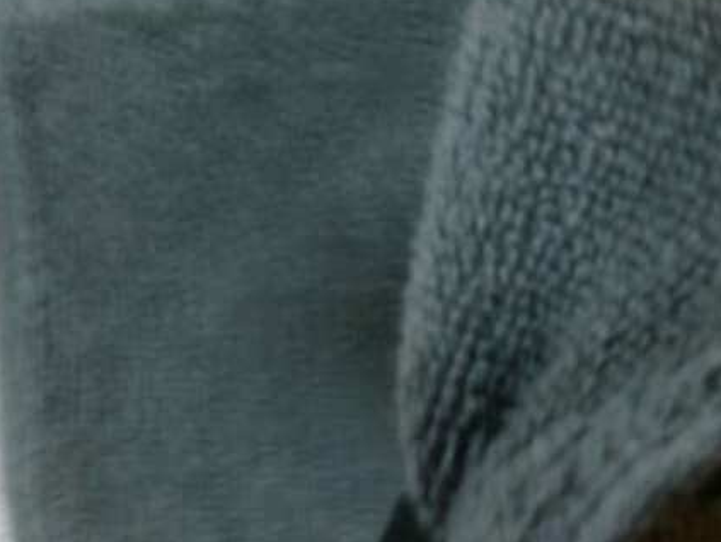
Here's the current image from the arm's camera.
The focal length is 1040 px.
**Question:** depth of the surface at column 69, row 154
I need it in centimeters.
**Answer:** The depth is 16.7 cm.

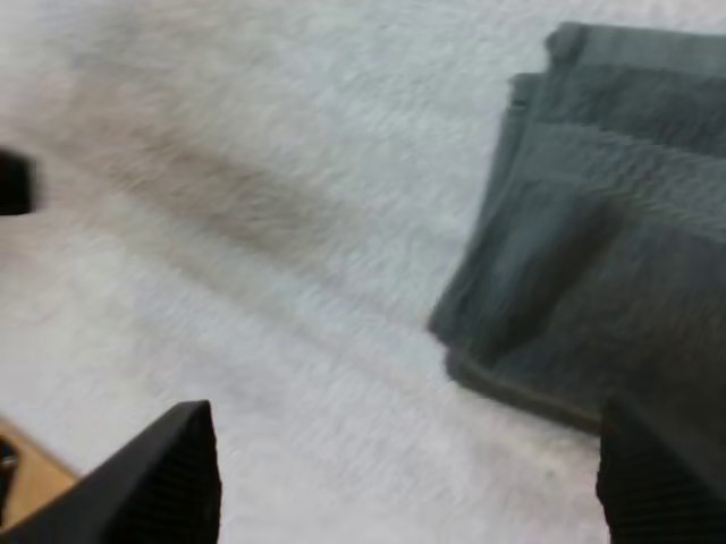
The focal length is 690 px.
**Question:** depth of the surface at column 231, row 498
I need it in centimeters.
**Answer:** The depth is 39.1 cm.

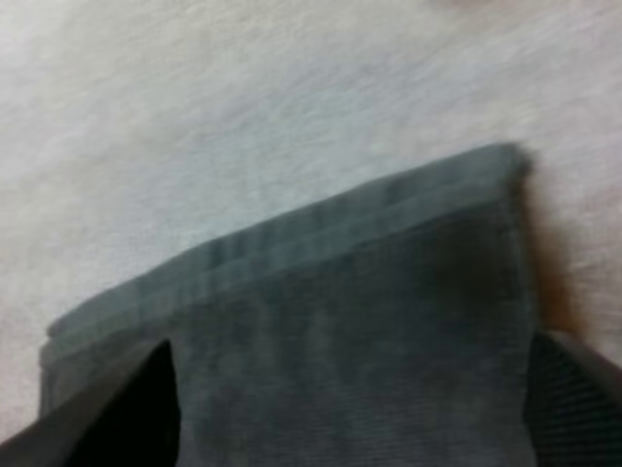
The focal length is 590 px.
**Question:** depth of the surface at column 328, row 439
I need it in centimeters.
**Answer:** The depth is 25.7 cm.

